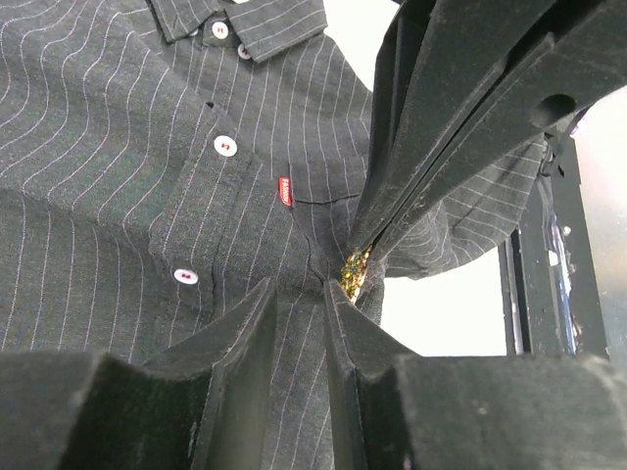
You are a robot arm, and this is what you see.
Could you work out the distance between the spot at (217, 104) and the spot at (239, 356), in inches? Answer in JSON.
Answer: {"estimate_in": 8.9}
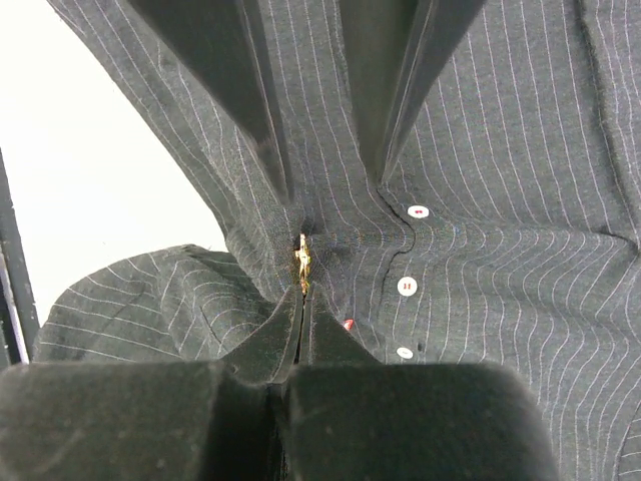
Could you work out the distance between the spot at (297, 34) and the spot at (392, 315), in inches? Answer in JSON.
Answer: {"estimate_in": 6.9}
